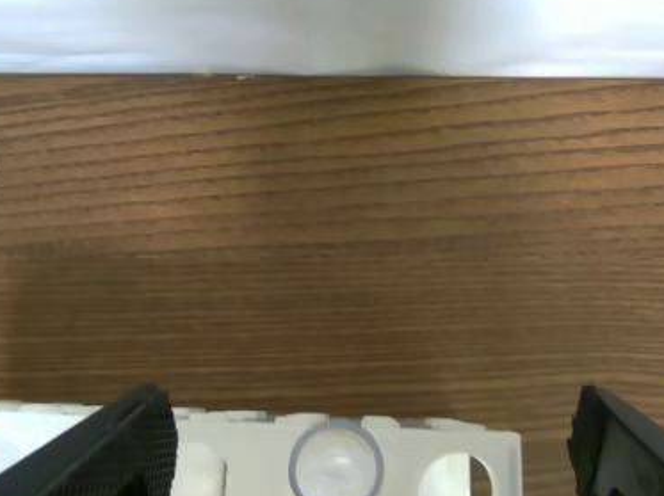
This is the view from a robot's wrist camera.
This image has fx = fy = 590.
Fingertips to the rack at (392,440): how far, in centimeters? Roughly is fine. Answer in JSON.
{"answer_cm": 4}

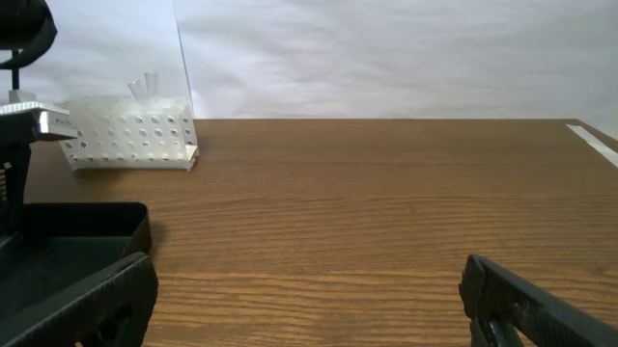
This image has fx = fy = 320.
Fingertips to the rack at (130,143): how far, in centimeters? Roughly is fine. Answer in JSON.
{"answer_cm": 44}

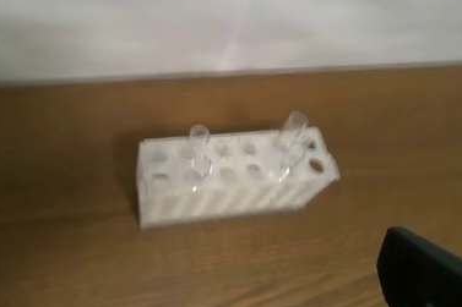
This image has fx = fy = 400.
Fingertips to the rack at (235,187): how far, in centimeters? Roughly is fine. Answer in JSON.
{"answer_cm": 28}

